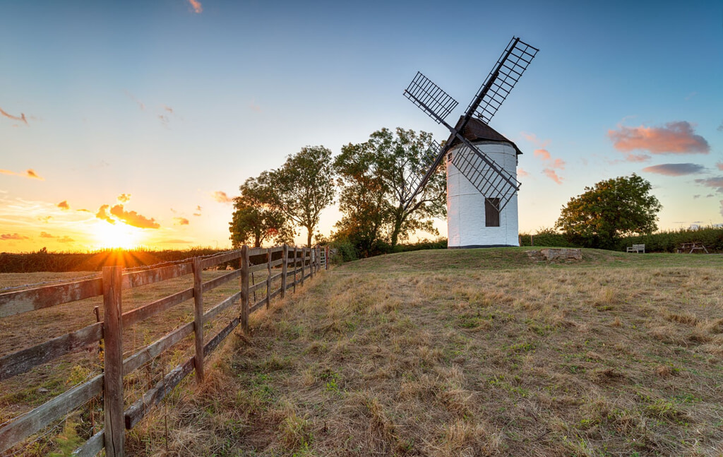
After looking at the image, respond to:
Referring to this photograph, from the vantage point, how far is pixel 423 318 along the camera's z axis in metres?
8.07

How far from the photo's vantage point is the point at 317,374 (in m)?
5.19

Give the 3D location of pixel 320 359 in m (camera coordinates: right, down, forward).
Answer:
(-0.65, 2.05, 5.83)

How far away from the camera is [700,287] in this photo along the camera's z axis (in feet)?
35.8

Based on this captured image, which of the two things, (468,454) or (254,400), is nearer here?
(468,454)

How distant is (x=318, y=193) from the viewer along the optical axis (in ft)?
125

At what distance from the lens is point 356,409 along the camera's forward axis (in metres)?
4.16

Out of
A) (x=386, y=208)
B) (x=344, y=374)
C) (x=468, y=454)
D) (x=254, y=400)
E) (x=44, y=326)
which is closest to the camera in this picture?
(x=468, y=454)

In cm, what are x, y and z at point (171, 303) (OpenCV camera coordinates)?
(-208, 82, 406)

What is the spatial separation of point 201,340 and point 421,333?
3.76 m

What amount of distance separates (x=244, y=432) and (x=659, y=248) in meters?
42.8

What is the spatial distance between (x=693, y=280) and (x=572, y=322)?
7.51 metres

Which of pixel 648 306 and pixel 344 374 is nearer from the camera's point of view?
pixel 344 374

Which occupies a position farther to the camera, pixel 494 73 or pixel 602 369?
pixel 494 73

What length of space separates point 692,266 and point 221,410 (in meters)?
21.5

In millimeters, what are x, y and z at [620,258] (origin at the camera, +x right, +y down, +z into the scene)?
(15458, 1767, 22172)

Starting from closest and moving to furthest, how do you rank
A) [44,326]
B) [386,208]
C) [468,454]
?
[468,454] → [44,326] → [386,208]

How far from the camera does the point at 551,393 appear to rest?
4.68 meters

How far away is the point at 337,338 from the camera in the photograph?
22.3ft

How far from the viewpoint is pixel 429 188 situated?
3438 cm

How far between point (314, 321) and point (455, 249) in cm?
1853

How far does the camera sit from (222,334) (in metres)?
5.65

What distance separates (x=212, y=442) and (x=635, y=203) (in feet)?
152
